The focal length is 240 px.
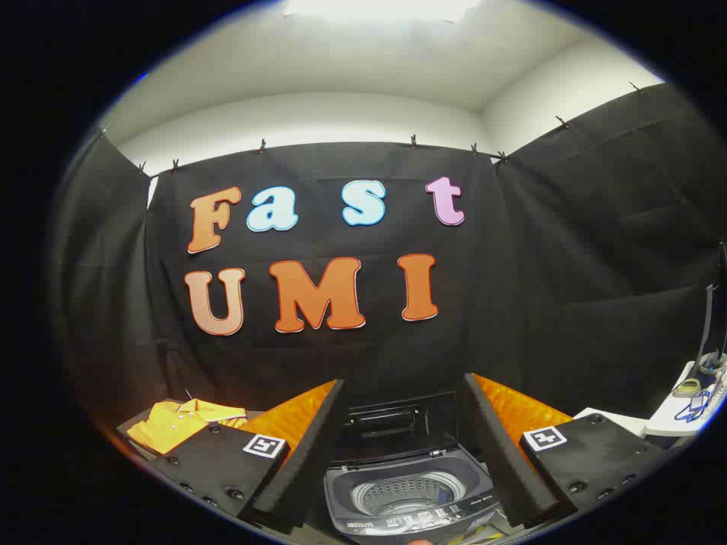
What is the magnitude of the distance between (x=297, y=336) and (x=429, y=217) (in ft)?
2.73

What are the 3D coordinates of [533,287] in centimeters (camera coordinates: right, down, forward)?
(82.7, 8.2, 98.6)

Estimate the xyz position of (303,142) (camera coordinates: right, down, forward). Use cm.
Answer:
(-38.9, -86.5, 120.9)

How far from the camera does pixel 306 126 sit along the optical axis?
141.7 cm

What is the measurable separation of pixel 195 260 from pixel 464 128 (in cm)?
228.3

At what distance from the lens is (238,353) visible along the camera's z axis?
2.962ft

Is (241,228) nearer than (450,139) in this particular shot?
Yes

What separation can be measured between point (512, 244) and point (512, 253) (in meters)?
0.07

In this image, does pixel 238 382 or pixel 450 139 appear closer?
pixel 238 382

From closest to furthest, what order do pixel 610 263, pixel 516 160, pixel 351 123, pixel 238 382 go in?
pixel 610 263
pixel 238 382
pixel 516 160
pixel 351 123

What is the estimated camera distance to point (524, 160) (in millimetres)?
1033

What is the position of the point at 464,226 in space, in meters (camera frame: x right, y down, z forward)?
(0.482, -0.259, 1.090)

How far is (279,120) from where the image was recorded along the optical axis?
4.603 ft

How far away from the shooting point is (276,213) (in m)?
0.99

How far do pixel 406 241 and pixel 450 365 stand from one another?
66.5 cm

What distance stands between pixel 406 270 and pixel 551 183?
3.000 ft

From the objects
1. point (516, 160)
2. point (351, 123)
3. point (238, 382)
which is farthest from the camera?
point (351, 123)

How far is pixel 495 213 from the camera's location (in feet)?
3.72

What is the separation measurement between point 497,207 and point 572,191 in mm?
453

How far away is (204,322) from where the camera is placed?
0.90 m

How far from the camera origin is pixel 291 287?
3.128ft

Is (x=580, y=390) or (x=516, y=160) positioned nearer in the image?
(x=580, y=390)

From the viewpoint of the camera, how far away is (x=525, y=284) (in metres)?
1.03
